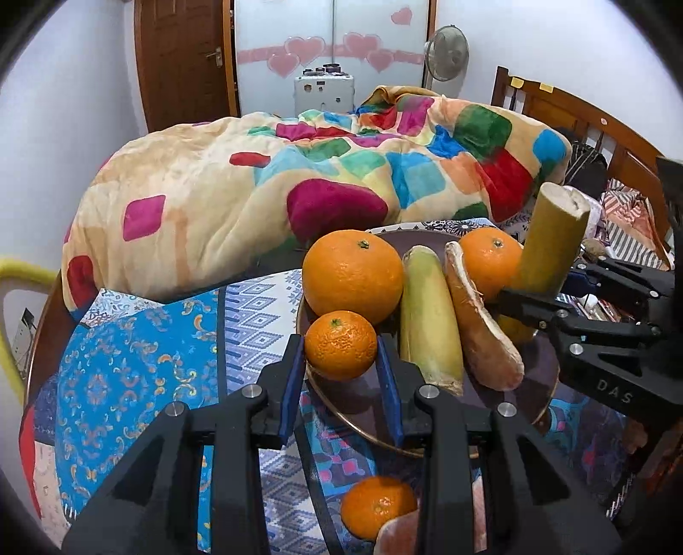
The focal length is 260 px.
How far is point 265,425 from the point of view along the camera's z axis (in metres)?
0.063

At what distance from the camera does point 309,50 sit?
1.306m

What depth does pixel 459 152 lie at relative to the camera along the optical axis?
1.672 ft

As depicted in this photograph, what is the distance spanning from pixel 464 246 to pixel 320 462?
17.4 cm

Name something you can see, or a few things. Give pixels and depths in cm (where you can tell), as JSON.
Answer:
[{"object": "bright patchwork blanket", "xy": [299, 179], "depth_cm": 35.4}, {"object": "fan", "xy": [446, 54]}, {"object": "small mandarin", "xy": [340, 345], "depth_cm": 10.4}, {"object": "door", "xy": [184, 56]}, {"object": "wooden headboard", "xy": [589, 115]}, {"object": "dark round plate", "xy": [542, 363], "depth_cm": 13.7}]

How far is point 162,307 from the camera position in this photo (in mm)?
193

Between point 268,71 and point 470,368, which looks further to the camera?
point 268,71

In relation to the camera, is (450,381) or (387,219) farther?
(387,219)

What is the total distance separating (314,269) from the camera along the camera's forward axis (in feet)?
0.495

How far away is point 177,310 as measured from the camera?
7.52 inches

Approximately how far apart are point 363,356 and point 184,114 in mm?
2635

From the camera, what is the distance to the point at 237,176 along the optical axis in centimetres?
40.5

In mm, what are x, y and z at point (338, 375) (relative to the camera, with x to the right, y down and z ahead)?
(-2, 41, 104)

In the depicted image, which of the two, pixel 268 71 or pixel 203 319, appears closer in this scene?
pixel 203 319

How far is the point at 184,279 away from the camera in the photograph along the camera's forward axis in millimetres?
335

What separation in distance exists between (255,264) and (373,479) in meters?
0.323

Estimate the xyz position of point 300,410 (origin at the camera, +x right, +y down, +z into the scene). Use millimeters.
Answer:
(-25, 80, 140)

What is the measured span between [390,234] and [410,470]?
19.0 centimetres
